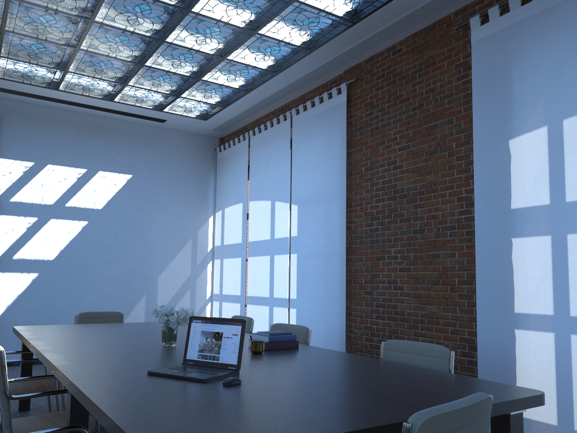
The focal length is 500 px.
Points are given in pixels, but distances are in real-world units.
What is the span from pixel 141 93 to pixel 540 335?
6067 mm

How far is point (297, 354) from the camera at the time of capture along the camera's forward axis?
3325mm

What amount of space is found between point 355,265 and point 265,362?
10.3 ft

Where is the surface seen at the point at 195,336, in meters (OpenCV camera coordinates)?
(-0.52, 0.56, 2.79)

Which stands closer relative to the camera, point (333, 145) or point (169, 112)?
point (333, 145)

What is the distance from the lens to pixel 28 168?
7677mm

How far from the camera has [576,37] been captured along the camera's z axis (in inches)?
152

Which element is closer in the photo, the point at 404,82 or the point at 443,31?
the point at 443,31

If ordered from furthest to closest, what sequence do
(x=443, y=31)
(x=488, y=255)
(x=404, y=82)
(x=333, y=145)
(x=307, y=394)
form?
1. (x=333, y=145)
2. (x=404, y=82)
3. (x=443, y=31)
4. (x=488, y=255)
5. (x=307, y=394)

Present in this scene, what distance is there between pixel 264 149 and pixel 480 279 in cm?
437

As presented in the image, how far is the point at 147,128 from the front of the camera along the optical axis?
876 centimetres

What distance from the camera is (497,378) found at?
13.9 ft

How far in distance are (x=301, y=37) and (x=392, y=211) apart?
7.17ft

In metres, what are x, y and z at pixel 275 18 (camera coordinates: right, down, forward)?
(-0.13, -2.26, 5.18)

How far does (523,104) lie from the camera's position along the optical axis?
420cm

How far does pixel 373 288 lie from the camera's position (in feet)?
18.7

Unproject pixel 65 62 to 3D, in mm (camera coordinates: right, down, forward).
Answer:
(-2820, -2197, 6303)

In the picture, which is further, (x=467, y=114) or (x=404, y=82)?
(x=404, y=82)

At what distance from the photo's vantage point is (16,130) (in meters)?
7.62

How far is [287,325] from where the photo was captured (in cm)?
442

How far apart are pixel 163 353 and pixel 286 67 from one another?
14.1ft

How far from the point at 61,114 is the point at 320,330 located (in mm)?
5380

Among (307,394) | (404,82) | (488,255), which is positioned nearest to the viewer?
(307,394)
